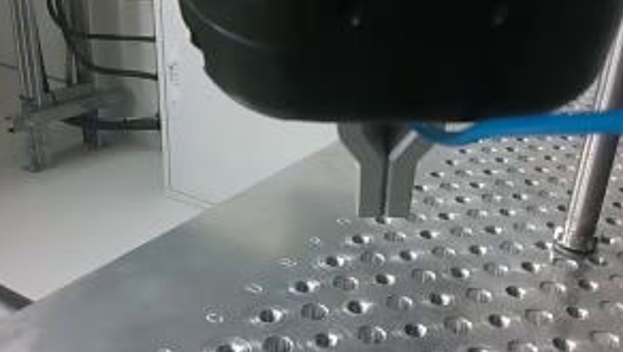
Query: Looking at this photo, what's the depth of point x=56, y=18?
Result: Roughly 1.850 m.
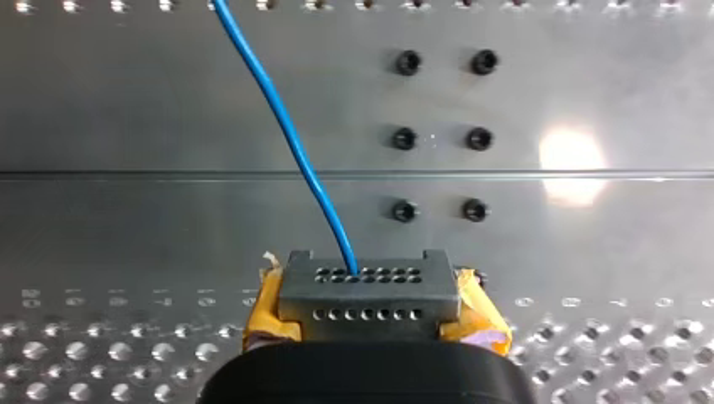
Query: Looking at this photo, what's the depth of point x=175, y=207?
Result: Roughly 0.221 m.
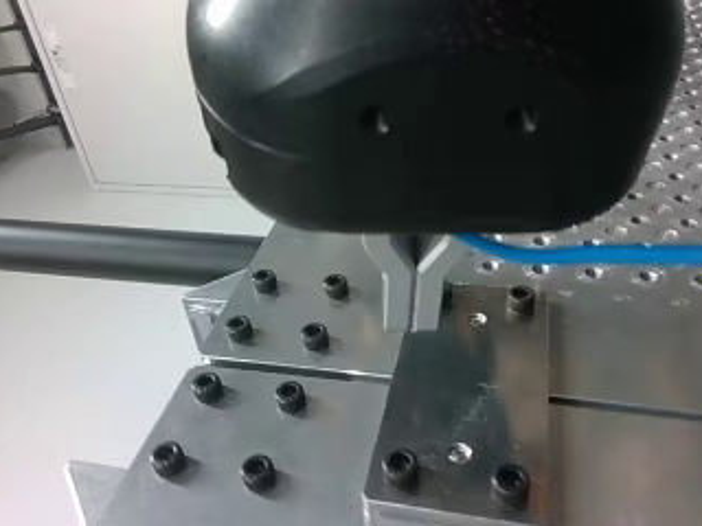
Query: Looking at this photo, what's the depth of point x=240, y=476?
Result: Roughly 0.199 m.
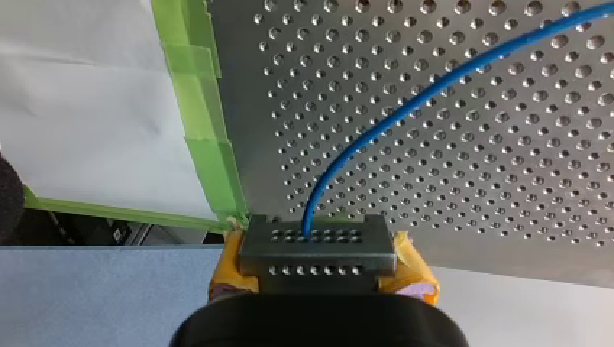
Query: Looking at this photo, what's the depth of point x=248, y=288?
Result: Roughly 0.113 m.
